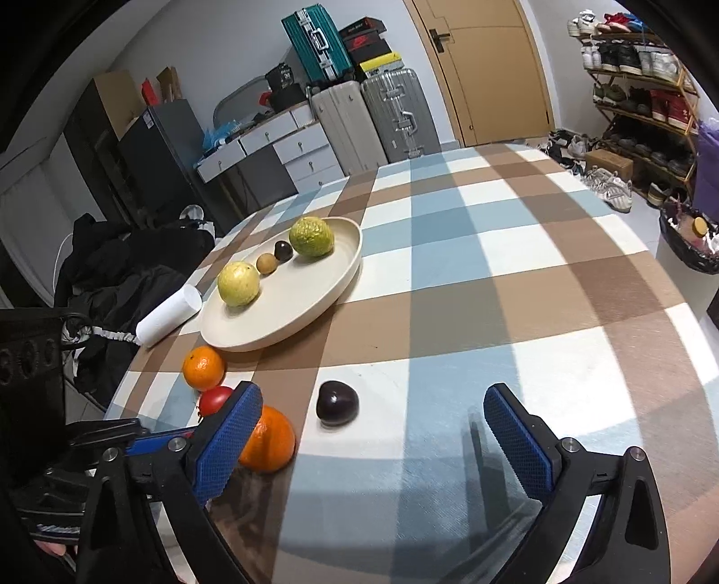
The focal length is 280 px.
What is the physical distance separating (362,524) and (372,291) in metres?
0.175

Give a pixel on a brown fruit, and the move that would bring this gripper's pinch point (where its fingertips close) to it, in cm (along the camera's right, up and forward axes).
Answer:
(266,263), offset (-12.6, 9.3, 17.7)

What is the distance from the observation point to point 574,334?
5.34 inches

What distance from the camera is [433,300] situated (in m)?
0.200

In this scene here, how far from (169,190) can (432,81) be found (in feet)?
7.171

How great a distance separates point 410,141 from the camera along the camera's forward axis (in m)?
1.438

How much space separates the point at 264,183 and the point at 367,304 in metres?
2.335

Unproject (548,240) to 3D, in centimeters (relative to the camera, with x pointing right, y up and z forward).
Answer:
(15.3, 6.2, 19.9)

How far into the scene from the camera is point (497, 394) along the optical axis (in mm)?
100

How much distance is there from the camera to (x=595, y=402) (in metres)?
0.104

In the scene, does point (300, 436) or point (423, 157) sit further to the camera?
point (423, 157)

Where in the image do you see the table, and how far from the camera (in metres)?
(517, 252), 0.203 metres

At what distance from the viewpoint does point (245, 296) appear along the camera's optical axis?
0.890 ft

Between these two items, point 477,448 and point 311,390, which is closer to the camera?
point 477,448

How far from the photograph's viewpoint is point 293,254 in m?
0.333

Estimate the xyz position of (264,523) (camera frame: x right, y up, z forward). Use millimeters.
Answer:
(-63, -125, 118)

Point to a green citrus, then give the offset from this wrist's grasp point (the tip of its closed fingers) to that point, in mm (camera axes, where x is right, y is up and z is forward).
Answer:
(311, 236), offset (-64, 114, 147)

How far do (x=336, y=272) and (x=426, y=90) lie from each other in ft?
6.918

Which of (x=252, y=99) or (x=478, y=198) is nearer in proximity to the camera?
(x=478, y=198)

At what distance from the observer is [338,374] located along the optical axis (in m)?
0.182
